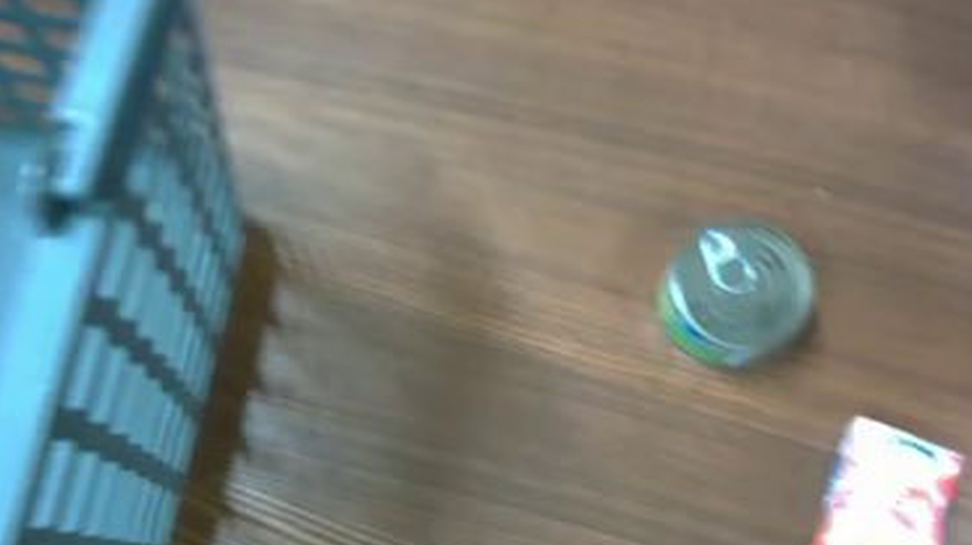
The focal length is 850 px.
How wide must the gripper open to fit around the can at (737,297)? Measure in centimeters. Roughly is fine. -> 8 cm
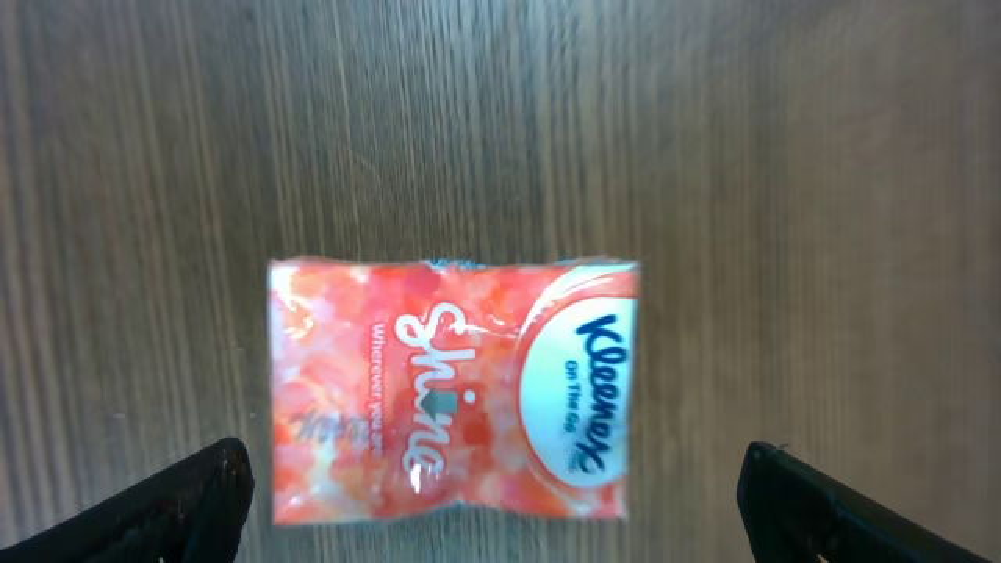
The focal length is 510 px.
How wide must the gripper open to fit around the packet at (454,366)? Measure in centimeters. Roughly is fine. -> 5 cm
